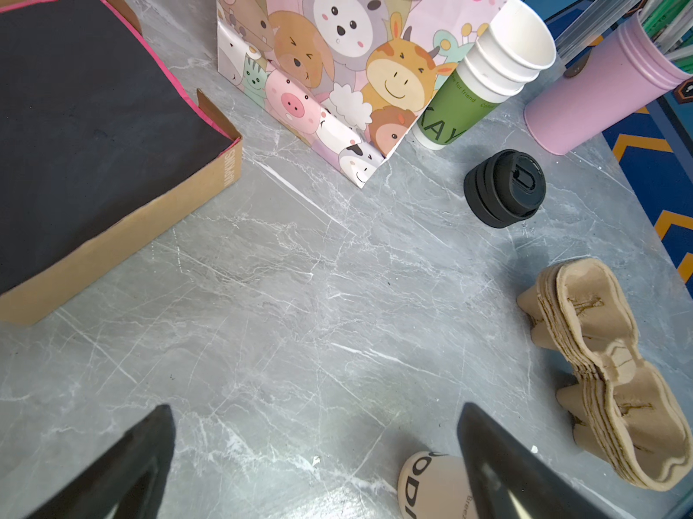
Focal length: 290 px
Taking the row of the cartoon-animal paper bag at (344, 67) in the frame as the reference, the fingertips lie below it.
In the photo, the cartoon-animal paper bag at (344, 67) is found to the right of the gripper.
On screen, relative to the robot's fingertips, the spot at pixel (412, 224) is higher.
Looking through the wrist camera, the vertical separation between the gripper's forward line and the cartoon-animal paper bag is 10.9 cm up.
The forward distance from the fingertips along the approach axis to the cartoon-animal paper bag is 22.1 cm.
